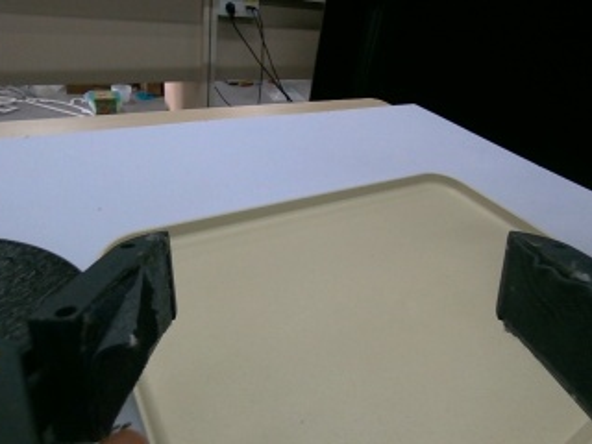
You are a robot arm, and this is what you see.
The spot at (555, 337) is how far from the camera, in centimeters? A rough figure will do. 8 centimetres
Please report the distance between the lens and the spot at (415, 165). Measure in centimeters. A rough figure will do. 49 centimetres
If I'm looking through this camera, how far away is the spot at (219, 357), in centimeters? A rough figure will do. 24 centimetres
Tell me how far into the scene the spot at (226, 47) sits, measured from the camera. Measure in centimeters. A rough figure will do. 140 centimetres
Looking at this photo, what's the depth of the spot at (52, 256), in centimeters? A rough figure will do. 26 centimetres
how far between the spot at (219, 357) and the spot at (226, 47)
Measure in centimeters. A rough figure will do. 136 centimetres
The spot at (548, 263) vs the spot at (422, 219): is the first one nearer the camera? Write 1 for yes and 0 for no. 1
